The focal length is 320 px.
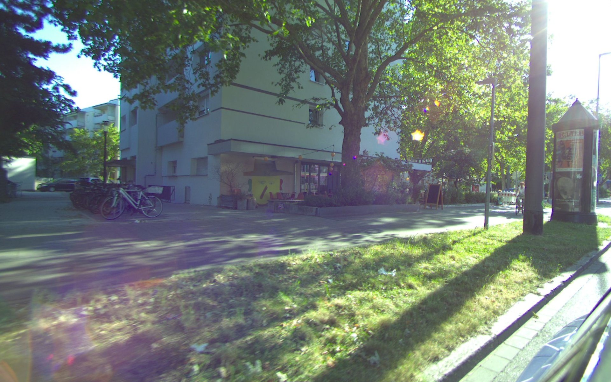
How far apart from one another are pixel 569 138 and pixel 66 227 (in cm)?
1840

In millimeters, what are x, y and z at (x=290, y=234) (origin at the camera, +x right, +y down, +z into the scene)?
(-242, 1030, 7117)

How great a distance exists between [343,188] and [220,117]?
742 cm

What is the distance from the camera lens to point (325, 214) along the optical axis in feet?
36.9

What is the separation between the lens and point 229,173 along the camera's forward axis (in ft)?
54.2

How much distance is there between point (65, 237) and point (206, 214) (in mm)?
4958

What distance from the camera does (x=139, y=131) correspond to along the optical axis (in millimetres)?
22873

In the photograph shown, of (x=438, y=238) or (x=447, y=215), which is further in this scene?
(x=447, y=215)

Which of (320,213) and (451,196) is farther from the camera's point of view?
(451,196)

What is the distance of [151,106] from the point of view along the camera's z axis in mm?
9030

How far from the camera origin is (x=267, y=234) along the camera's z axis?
7.04m

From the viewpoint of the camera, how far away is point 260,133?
17.7 m

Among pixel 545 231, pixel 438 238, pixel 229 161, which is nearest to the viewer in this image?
pixel 438 238

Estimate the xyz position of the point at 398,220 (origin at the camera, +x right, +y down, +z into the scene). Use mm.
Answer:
(3292, 1071, 10673)

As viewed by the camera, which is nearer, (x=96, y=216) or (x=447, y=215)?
(x=96, y=216)

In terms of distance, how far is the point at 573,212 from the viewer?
13589 millimetres

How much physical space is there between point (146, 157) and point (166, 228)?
18.3m

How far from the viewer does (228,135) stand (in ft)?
54.0

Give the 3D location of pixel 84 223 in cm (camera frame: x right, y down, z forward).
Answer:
(-523, 84, 762)

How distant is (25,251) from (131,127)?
72.5 ft

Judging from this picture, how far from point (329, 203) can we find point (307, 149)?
6.38m

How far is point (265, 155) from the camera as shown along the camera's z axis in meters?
17.6

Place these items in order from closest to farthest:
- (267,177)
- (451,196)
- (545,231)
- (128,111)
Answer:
(545,231) < (267,177) < (451,196) < (128,111)
